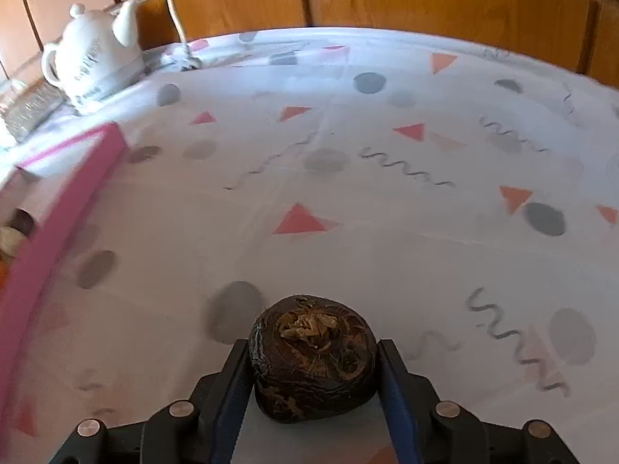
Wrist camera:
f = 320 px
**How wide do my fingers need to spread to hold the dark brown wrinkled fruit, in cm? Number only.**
4.2

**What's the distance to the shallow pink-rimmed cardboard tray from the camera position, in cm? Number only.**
24.5

